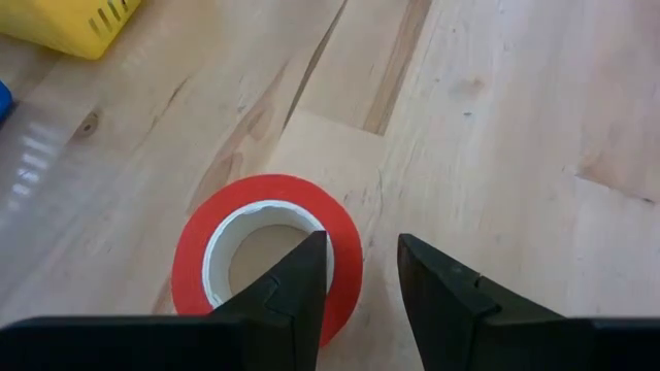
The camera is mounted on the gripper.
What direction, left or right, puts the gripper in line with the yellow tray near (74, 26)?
left
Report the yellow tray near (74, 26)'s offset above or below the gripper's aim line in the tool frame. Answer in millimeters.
72 millimeters up
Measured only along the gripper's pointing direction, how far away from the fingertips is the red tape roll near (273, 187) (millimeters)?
approximately 13 millimeters
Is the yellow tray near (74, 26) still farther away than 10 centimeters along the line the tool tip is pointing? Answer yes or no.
no
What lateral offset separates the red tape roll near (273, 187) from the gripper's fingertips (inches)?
1.2 inches to the left
